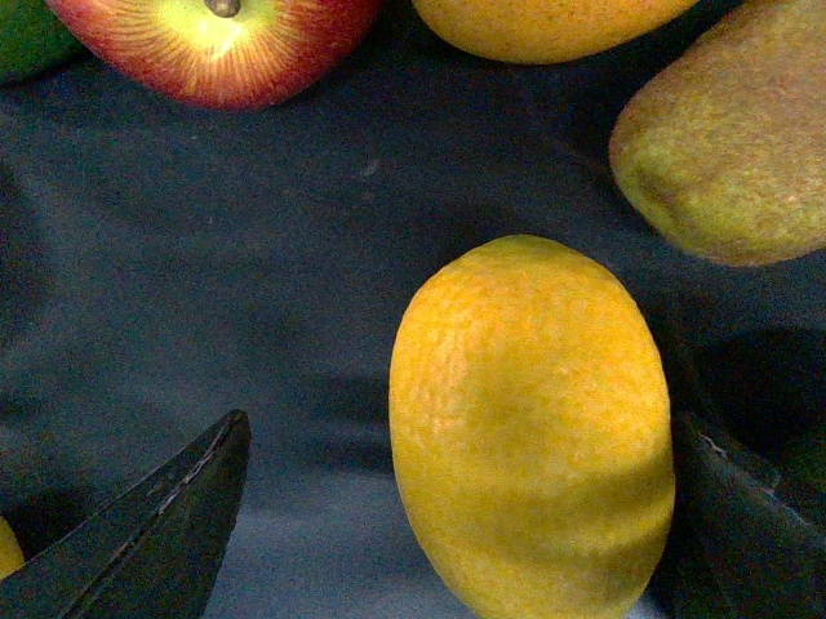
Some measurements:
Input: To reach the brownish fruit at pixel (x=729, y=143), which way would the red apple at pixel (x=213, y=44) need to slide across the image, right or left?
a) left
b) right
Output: b)
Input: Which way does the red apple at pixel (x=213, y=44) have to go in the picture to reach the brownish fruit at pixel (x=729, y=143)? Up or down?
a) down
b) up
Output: a)
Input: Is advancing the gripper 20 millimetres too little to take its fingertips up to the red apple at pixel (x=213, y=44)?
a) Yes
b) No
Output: a)
